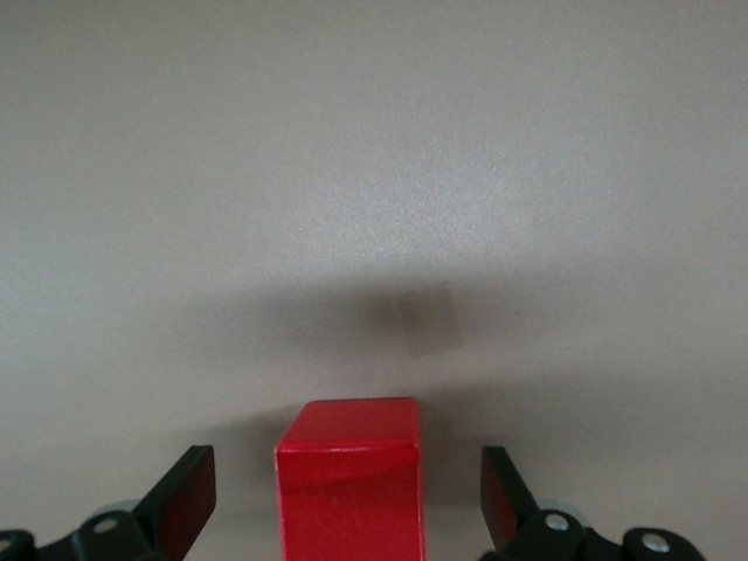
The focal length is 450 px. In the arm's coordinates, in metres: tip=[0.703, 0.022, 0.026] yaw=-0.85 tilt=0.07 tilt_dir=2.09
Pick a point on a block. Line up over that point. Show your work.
Block: pixel (348, 468)
Going straight down, the gripper lands at: (349, 456)
Gap right in the picture ≈ 0.001 m
Gap up in the picture ≈ 0.002 m
Picture right, in the arm's axes = (cos(yaw), sin(yaw)) = (cos(-0.85), sin(-0.85)) = (0.660, -0.751)
Picture up, in the arm's axes = (-sin(yaw), cos(yaw)) = (0.751, 0.660)
Move = gap right × picture right + gap up × picture up = 0.001 × (0.660, -0.751) + 0.002 × (0.751, 0.660) = (0.002, 0.001) m
Goal = tip + move = (0.703, 0.022) + (0.002, 0.001) = (0.705, 0.023) m
Length of the move = √(0.002² + 0.001²) = 0.002 m
Lined up to begin with (within 0.02 m)? 0.002 < 0.02, so yes
